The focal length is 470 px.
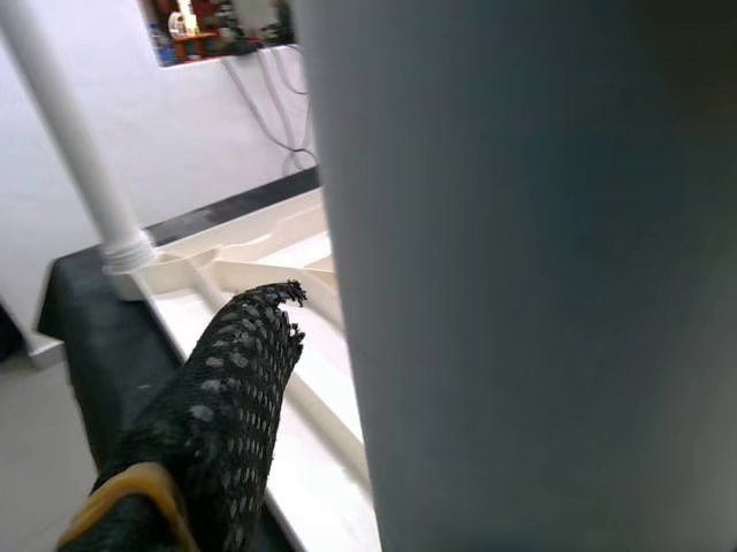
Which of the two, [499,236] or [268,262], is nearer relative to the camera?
[499,236]

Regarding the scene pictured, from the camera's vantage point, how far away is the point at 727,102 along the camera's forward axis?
0.031 m

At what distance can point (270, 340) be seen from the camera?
0.084m

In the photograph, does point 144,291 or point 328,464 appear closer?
point 328,464

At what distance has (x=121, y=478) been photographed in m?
0.061

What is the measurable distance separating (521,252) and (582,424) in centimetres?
1.9

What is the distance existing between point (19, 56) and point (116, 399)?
0.258 metres

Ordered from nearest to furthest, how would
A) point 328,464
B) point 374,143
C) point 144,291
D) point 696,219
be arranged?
1. point 696,219
2. point 374,143
3. point 328,464
4. point 144,291

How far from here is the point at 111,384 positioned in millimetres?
332

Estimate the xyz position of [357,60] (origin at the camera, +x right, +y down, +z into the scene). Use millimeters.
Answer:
(-1, -27, 59)

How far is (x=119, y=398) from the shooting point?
320 mm

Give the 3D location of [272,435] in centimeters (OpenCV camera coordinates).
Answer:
(-1.5, 2.6, 7.4)

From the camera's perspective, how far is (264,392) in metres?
0.074

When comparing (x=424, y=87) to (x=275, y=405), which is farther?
(x=275, y=405)

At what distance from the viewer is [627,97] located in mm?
32

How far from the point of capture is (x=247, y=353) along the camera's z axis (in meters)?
0.076

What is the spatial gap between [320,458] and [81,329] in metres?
0.280

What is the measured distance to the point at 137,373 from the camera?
0.341m

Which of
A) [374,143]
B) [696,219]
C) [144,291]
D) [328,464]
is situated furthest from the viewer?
[144,291]

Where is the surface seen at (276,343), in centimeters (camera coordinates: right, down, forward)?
(-1.6, 1.3, 8.6)

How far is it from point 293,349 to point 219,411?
0.099ft

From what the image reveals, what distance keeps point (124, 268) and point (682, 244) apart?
0.428 metres

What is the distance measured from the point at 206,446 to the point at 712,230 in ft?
0.200
